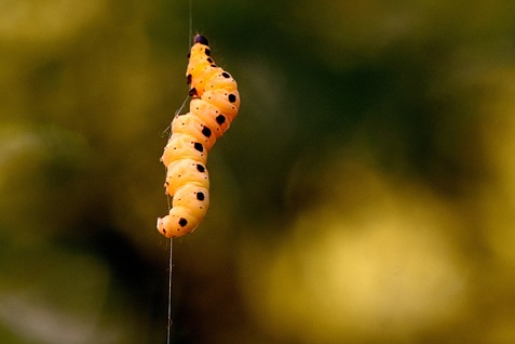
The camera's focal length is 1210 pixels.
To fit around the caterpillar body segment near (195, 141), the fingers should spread 0.4 cm.
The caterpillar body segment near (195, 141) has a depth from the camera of 9.8 cm.
